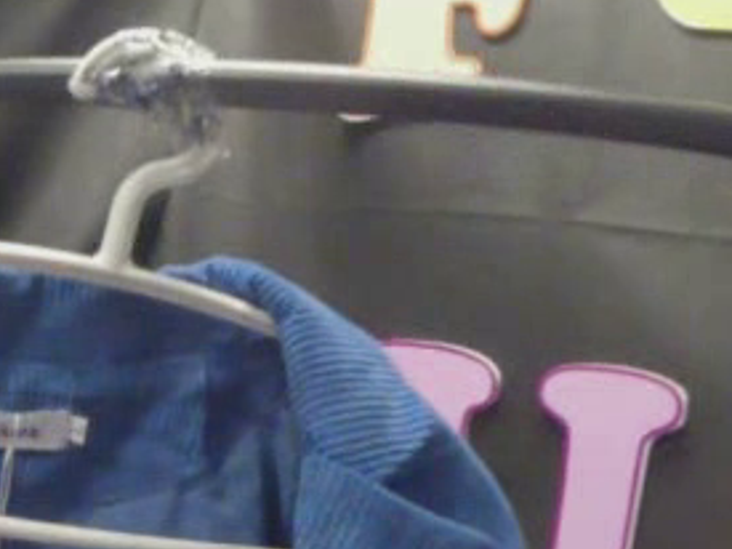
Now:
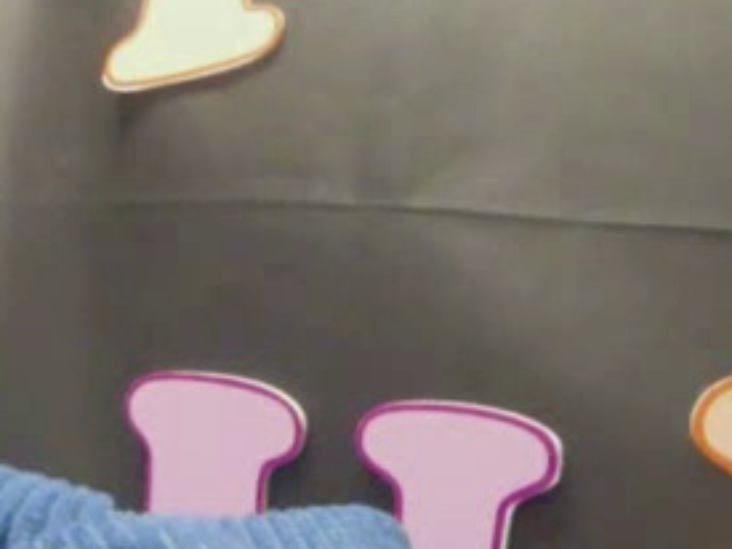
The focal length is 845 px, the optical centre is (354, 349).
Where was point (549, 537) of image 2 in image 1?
[673, 462]
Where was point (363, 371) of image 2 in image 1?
[542, 342]
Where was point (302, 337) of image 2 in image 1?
[496, 315]
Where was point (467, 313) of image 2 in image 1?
[622, 301]
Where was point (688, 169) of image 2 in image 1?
out of view
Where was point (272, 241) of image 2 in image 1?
[477, 244]
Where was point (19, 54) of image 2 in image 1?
hidden
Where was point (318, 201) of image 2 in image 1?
[512, 215]
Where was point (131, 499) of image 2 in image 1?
hidden
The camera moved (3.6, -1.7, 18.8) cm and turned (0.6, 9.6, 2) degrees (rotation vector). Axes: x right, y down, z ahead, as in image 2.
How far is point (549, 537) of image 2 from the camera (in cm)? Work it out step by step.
In image 1: (673, 462)
Lens distortion: too large to triangulate
Estimated depth ≈ 44.9 cm
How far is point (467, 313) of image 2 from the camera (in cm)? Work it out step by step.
In image 1: (622, 301)
Lens distortion: too large to triangulate
Estimated depth ≈ 49.3 cm
